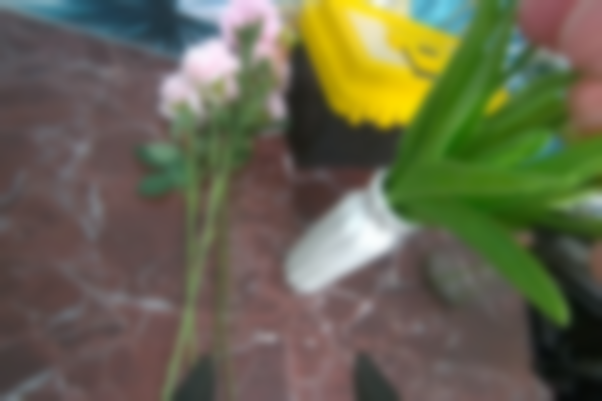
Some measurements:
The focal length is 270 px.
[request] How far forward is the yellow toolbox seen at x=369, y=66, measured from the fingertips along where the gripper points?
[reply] 11.0 inches
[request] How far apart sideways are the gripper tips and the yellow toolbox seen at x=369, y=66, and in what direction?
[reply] 3.9 inches right
